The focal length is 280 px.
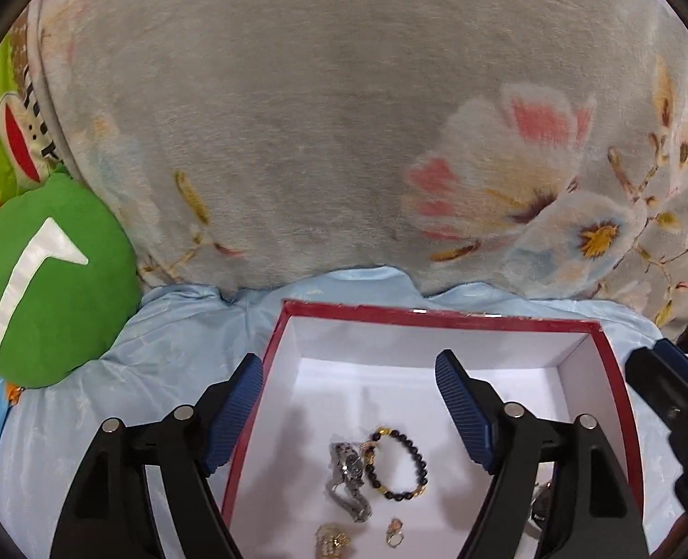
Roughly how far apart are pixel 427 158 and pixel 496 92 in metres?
0.084

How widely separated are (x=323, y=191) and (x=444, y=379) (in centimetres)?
19.9

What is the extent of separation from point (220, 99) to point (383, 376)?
0.299 meters

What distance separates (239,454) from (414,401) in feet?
0.572

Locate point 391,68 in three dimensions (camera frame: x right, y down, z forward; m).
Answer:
(0.033, -0.150, 0.157)

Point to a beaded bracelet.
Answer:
(397, 464)

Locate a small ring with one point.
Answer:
(394,537)

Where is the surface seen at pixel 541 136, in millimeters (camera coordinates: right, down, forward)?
(166, -121, 170)

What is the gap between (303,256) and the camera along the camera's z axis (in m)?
0.319

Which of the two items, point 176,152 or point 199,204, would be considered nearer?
point 176,152

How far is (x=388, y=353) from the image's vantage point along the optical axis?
0.264 meters

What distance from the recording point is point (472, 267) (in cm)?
30.8

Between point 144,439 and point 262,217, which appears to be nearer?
point 144,439

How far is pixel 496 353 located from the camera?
24.7 centimetres

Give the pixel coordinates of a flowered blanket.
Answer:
[301, 142]

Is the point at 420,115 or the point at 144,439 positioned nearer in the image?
the point at 144,439

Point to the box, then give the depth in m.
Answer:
(438, 314), 0.221 m

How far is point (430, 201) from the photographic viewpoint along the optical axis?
24.5cm

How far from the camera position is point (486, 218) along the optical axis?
24.9 cm

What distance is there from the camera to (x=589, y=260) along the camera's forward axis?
0.863ft

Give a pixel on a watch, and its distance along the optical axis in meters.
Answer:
[349, 480], 0.192 meters

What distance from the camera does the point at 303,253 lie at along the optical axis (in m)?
0.314
